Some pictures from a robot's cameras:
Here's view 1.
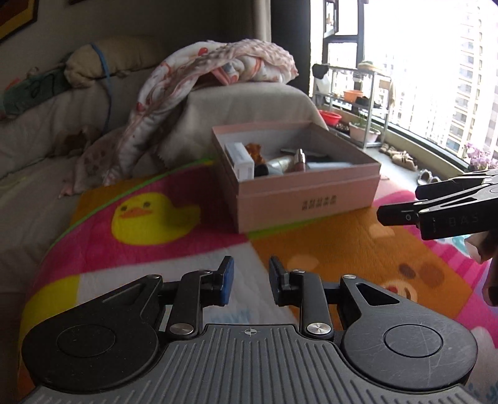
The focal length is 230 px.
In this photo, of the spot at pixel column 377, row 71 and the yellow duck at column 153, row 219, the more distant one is the spot at pixel column 377, row 71.
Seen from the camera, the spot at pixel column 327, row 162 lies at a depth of 34 centimeters.
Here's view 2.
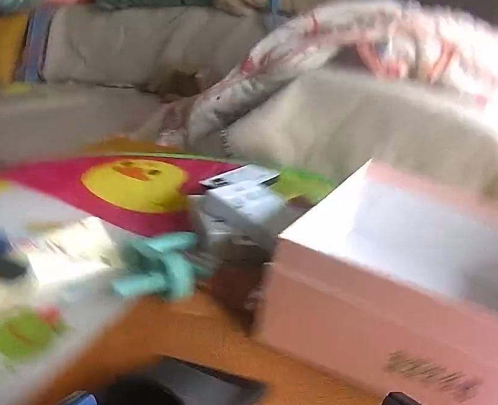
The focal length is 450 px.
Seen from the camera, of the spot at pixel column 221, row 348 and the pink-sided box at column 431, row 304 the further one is the spot at pixel column 221, row 348.
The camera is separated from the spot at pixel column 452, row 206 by 35 centimeters.
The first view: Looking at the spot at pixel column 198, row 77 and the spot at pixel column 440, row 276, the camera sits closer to the spot at pixel column 440, row 276.
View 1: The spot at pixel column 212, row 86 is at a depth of 41 centimeters.
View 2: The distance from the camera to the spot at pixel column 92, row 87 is 121 centimeters.
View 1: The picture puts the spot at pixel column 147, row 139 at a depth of 42 centimeters.
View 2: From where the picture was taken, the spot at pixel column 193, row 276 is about 28 centimeters away.
